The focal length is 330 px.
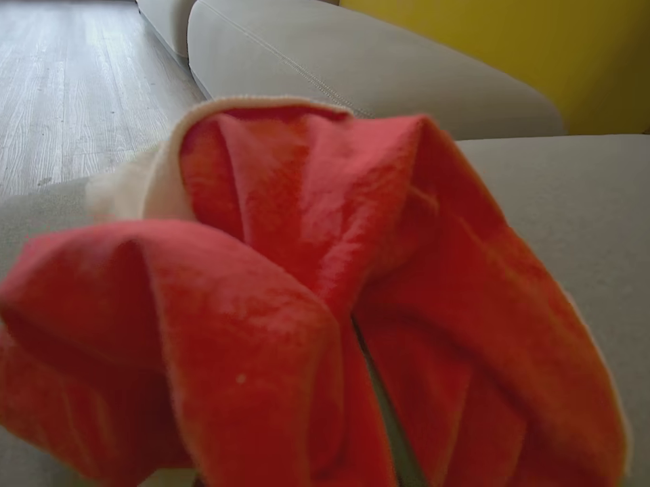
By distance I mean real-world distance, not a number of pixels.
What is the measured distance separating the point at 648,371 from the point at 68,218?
0.352m

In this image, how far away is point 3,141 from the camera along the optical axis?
84.5 centimetres

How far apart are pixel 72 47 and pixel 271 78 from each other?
1427mm

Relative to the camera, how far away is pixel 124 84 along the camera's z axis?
47.97 inches

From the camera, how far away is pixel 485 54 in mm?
812

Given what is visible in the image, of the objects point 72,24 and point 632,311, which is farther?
point 72,24

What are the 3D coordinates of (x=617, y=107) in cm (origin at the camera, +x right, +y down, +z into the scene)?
(58.4, -27.1, 67.5)

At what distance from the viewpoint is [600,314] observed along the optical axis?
7.92 inches

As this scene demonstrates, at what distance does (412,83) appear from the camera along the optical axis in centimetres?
54.8

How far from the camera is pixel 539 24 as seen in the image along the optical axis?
70.3cm

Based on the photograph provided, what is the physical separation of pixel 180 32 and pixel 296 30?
0.748 m

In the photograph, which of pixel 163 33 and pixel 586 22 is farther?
pixel 163 33

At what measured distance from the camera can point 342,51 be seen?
0.638 m

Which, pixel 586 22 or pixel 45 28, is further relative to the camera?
pixel 45 28

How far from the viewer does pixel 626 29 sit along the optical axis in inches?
23.28

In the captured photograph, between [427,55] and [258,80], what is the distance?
1.144ft

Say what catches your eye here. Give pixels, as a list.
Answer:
- bunched red garment (284,304)

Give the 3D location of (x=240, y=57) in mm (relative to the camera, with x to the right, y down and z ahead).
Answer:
(-197, -435, 774)
